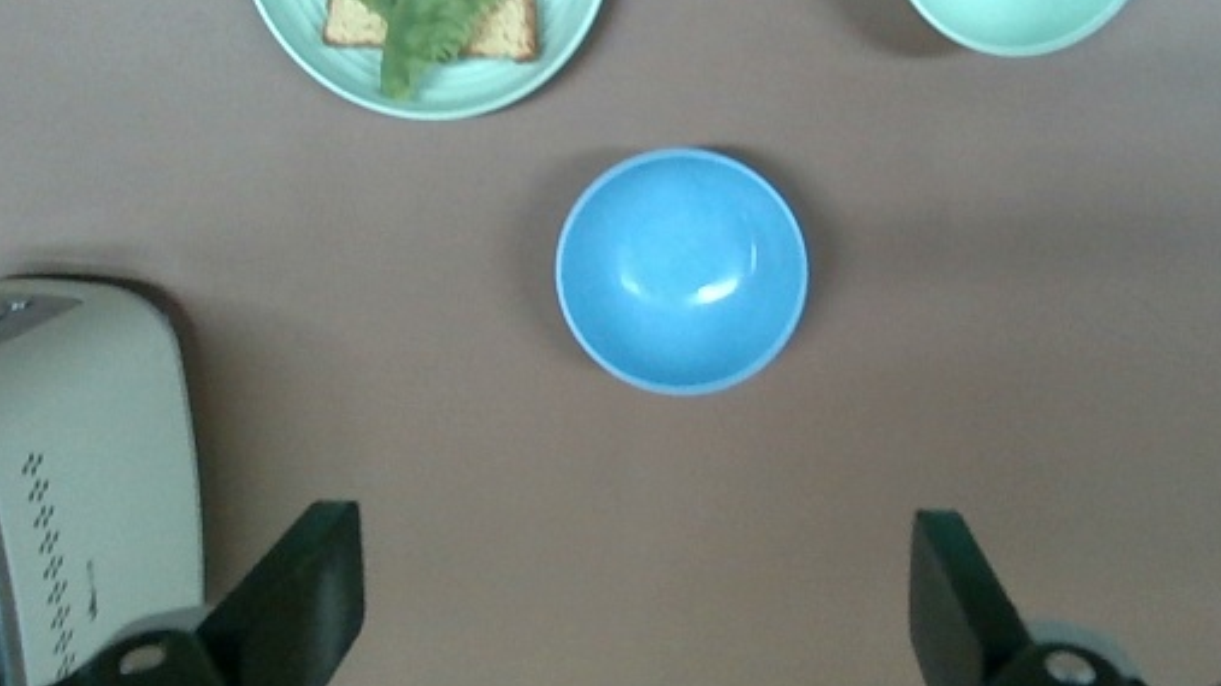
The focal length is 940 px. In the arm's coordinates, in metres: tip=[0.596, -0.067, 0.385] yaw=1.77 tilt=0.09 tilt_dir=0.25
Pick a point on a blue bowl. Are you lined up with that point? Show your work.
Blue bowl: at (680, 256)
Going straight down, the gripper lands at: (675, 207)
Error right in the picture ~ 0.002 m
Error up in the picture ~ -0.030 m
Picture right, in the arm's axes = (cos(yaw), sin(yaw)) = (cos(1.77), sin(1.77)) = (-0.198, 0.980)
Picture up, in the arm's axes = (-sin(yaw), cos(yaw)) = (-0.980, -0.198)
Move = error right * picture right + error up * picture up = 0.002 * (-0.198, 0.980) + (-0.030) * (-0.980, -0.198) = (0.029, 0.008) m
Goal = tip + move = (0.596, -0.067) + (0.029, 0.008) = (0.625, -0.059) m
Distance to move = sqrt(0.029**2 + 0.008**2) = 0.030 m
Lined up (within 0.02 m)? 0.030 >= 0.02, so no
